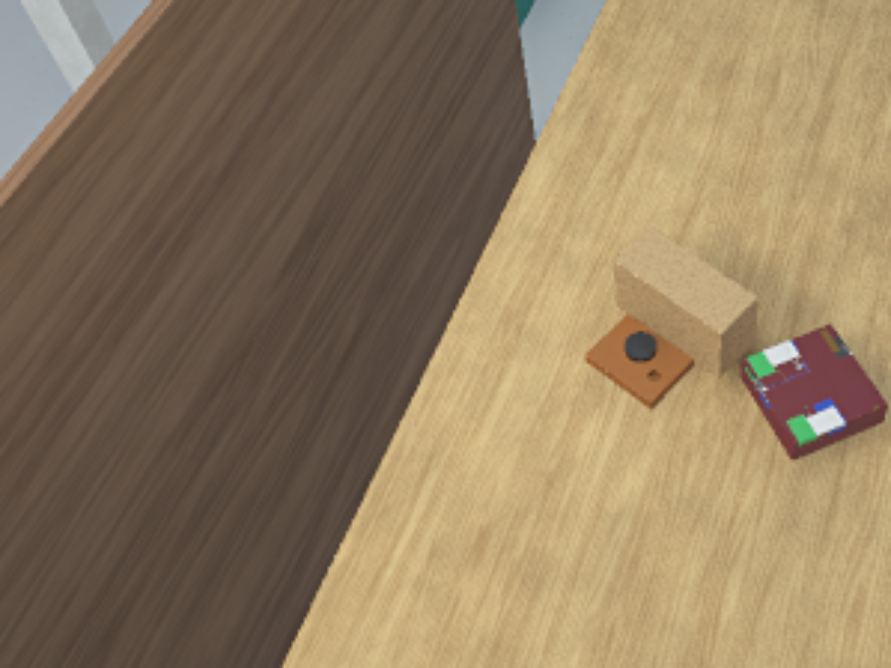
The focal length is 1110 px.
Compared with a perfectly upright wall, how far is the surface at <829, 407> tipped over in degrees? 89
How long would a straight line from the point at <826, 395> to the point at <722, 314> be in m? 0.12
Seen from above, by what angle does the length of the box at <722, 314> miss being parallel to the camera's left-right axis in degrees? 48
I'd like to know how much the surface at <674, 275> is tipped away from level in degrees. 1
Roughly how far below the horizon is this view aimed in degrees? 54
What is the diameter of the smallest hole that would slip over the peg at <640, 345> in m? 0.03
